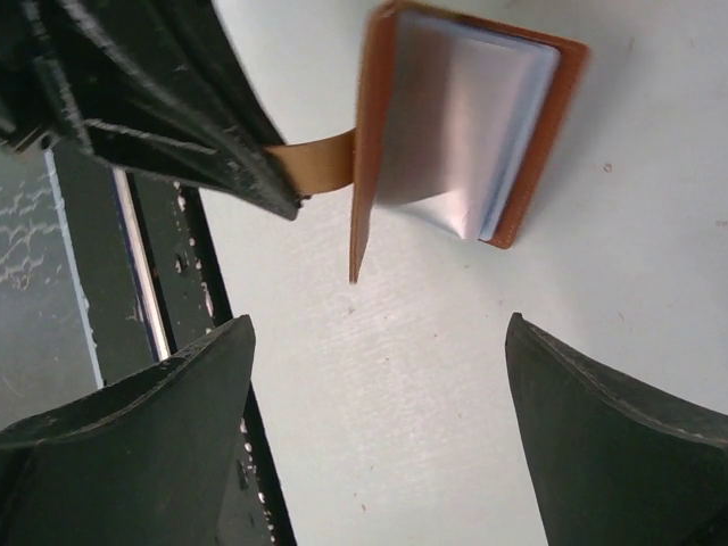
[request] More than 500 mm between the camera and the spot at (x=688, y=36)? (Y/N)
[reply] N
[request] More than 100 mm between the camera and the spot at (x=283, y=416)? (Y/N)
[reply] Y
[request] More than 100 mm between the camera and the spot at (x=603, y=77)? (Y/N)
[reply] Y
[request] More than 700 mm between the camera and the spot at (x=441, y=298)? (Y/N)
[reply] N
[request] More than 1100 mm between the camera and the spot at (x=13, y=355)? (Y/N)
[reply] N
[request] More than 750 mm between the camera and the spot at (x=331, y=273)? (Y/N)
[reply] N
